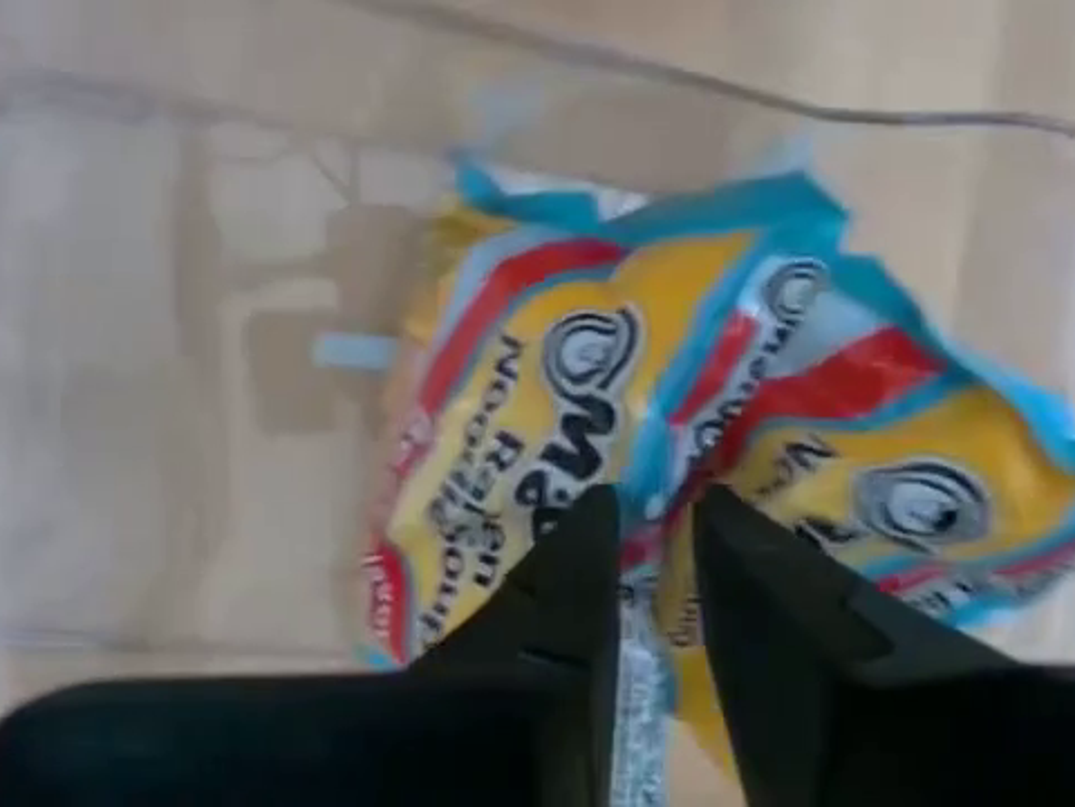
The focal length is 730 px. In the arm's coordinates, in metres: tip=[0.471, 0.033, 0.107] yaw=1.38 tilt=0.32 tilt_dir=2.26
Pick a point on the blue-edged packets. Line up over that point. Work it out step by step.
Blue-edged packets: pixel (780, 427)
Spot straight below the gripper: (555, 424)
Offset right in the picture ≈ 0.033 m
Offset up in the picture ≈ 0.010 m
Picture right, in the arm's axes = (cos(yaw), sin(yaw)) = (cos(1.38), sin(1.38)) = (0.190, 0.982)
Picture up, in the arm's axes = (-sin(yaw), cos(yaw)) = (-0.982, 0.190)
Move = offset right × picture right + offset up × picture up = 0.033 × (0.190, 0.982) + 0.010 × (-0.982, 0.190) = (-0.004, 0.034) m
New position = tip + move = (0.471, 0.033) + (-0.004, 0.034) = (0.467, 0.067) m
Distance to move = √((-0.004)² + 0.034²) = 0.034 m
Lined up already (within 0.02 m)? 0.034 ≥ 0.02, so no
